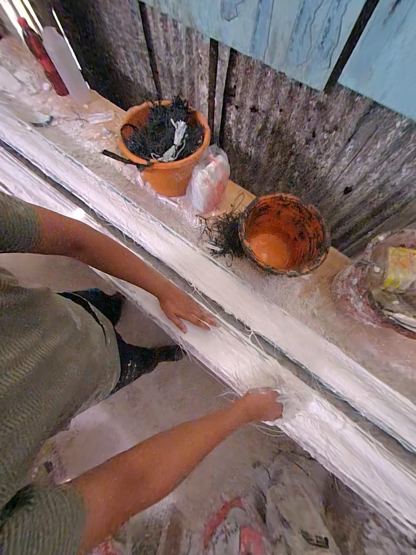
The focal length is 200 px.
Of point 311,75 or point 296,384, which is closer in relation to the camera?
point 296,384

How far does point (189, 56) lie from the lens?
107.6 cm

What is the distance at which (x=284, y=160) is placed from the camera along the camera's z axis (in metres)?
1.121

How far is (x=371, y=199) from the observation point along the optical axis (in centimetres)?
99.8

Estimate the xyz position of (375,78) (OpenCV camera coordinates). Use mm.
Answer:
(560, -665, 678)

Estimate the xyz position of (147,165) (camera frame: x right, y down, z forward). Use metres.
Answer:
(-0.178, -0.330, 0.597)

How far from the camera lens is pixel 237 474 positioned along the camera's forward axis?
1176mm

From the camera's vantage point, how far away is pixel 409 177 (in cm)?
84.8

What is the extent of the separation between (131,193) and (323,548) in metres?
1.577

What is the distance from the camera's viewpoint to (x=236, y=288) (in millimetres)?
660

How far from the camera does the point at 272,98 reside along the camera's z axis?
0.927m

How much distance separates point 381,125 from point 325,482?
162.9 cm

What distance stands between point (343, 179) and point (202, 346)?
1063 millimetres

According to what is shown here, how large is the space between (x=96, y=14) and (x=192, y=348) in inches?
71.91

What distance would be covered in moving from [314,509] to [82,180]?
1713 mm

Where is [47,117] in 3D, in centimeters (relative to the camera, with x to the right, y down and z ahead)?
(-69.6, -69.2, 87.8)

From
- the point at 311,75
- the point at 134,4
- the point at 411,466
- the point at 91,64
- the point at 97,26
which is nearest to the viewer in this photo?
the point at 411,466

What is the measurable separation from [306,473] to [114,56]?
2.714m

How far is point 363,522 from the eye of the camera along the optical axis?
34.96 inches

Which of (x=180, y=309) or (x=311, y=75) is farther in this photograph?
(x=311, y=75)

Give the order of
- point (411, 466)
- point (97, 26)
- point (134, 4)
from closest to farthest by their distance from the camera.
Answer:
point (411, 466) → point (134, 4) → point (97, 26)

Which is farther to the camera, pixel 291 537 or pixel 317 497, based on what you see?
pixel 317 497

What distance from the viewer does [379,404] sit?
56.8 cm
